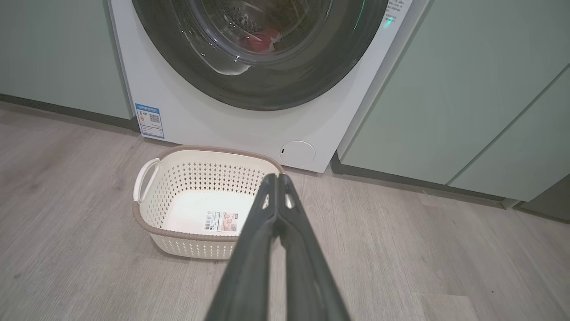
<question>What's the as-the-crow-flies distance from the cream basket at [187, 178] to the washing machine at [200, 120]?
A) 9.3 centimeters
B) 32.2 centimeters
C) 5.0 centimeters
D) 17.3 centimeters</question>
<answer>D</answer>
<question>For this image, determine the depth of the washing machine at [200, 120].
A) 95.8 centimeters
B) 63.7 centimeters</question>
<answer>B</answer>
<question>Which of the two, the cream basket at [187, 178] or the spot at pixel [159, 40], is further from the camera?
A) the spot at pixel [159, 40]
B) the cream basket at [187, 178]</question>
<answer>B</answer>
<question>the depth at the spot at pixel [230, 173]?
A) 59.7 centimeters
B) 225.0 centimeters
C) 30.8 centimeters
D) 115.9 centimeters</question>
<answer>A</answer>
<question>Identify whichever of the spot at pixel [295, 169] and the spot at pixel [103, 303] lies farther from the camera.
A) the spot at pixel [295, 169]
B) the spot at pixel [103, 303]</question>
<answer>A</answer>
<question>How long would a straight line from the spot at pixel [159, 40] to the spot at pixel [103, 303] be?
A) 162.0 centimeters
B) 53.8 centimeters
C) 93.4 centimeters</question>
<answer>B</answer>
<question>At what distance from the camera does the spot at pixel [272, 122] appear?
A) 112.1 centimeters
B) 62.7 centimeters</question>
<answer>B</answer>
